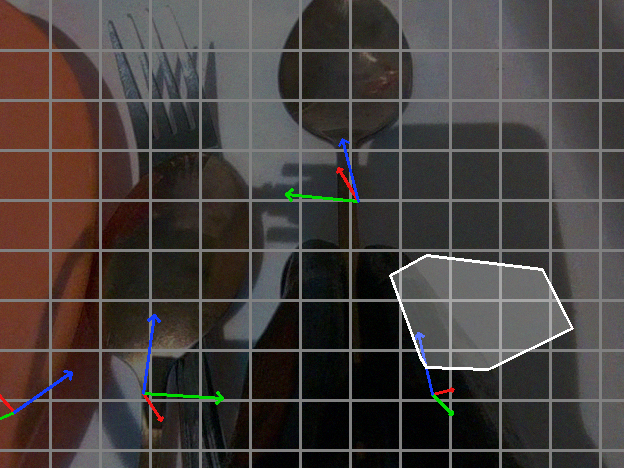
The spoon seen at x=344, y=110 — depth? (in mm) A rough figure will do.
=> Depth: 121 mm.
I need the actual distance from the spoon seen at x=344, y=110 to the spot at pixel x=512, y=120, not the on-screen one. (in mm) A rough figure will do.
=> About 46 mm apart.
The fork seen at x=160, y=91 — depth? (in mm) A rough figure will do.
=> I'd say 125 mm.
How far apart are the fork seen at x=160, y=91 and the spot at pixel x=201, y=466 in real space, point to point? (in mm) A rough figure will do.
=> About 101 mm.
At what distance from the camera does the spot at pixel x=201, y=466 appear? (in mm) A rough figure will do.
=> The depth is 91 mm.
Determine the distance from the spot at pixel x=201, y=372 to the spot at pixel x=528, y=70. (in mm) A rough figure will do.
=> roughly 118 mm
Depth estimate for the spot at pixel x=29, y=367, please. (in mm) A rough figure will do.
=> Maybe 100 mm.
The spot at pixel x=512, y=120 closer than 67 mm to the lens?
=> no
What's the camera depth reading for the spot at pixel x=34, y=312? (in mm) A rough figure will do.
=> It's 105 mm away.
